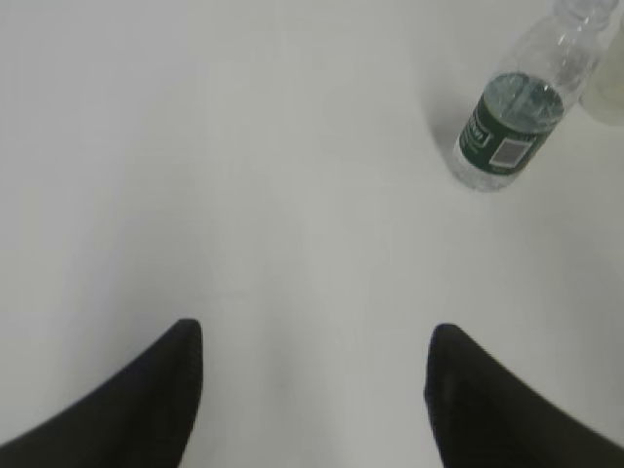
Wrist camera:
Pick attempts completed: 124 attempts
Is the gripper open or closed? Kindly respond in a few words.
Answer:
The gripper is open.
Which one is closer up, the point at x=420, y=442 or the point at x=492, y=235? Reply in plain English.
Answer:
Between the point at x=492, y=235 and the point at x=420, y=442, the nearer to the camera turns out to be the point at x=420, y=442.
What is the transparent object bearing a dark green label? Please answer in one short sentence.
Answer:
It is a clear plastic bottle.
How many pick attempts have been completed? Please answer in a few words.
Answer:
124 attempts
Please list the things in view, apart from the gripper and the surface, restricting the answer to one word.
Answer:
Bottle
